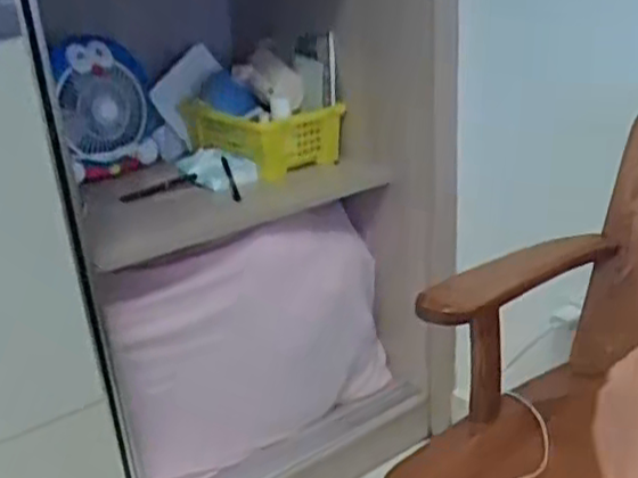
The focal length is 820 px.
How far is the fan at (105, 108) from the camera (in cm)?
154.0
